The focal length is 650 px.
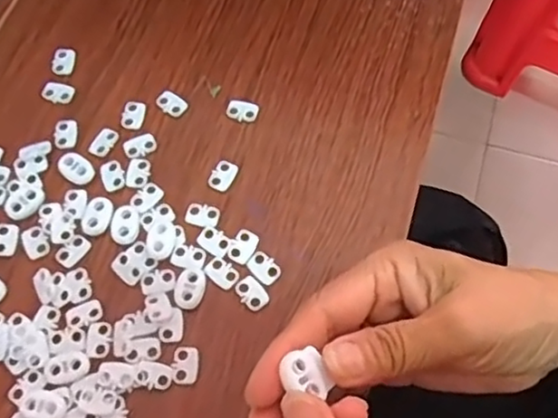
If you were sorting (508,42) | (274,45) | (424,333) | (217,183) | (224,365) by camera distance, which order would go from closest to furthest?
(424,333) < (224,365) < (217,183) < (274,45) < (508,42)

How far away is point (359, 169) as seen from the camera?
38.5 cm

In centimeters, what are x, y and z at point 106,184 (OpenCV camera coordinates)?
(-10.0, -1.4, 38.0)

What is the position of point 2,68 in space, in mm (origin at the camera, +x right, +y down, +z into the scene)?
(-174, -89, 416)

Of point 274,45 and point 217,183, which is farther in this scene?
point 274,45

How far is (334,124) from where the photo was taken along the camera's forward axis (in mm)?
398

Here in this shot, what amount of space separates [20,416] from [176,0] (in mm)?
276

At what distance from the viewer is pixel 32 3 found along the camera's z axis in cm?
44.0

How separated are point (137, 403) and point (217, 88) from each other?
193mm

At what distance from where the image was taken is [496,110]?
997mm

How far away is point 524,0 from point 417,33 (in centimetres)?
56.9

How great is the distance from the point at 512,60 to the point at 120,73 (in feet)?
2.344

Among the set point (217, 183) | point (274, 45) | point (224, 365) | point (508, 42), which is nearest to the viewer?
point (224, 365)

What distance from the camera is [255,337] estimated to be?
342mm

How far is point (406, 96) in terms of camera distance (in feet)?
1.332

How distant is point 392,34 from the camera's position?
0.425 m

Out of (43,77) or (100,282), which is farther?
(43,77)

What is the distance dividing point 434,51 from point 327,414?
264 mm

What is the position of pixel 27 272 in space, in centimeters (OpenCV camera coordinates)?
(-13.7, 3.5, 35.9)

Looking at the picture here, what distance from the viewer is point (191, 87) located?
411 millimetres

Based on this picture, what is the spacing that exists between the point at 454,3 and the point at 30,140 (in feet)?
0.939

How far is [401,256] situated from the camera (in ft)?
0.901

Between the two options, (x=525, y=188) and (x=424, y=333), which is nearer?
(x=424, y=333)
